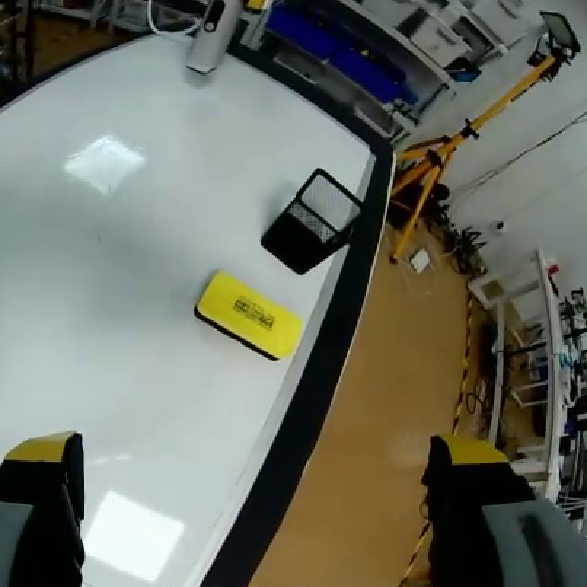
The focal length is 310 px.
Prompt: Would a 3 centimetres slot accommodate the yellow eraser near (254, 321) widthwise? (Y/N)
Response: N.

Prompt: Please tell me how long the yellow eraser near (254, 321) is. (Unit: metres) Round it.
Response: About 0.11 metres.

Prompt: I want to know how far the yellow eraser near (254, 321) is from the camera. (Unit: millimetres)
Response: About 313 millimetres.

